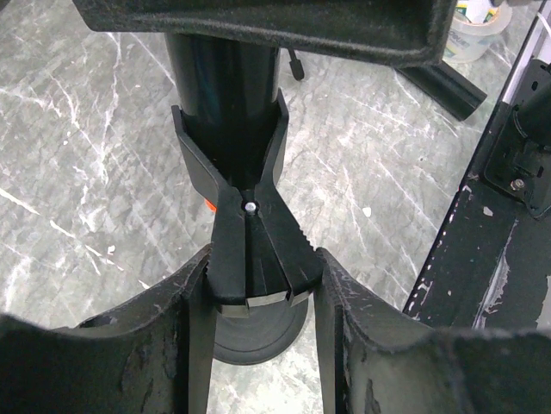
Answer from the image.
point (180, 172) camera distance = 36.8 cm
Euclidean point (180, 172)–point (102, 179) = 7.3 cm
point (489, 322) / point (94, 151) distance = 41.2 cm
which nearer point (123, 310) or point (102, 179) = point (123, 310)
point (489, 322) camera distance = 33.9 cm
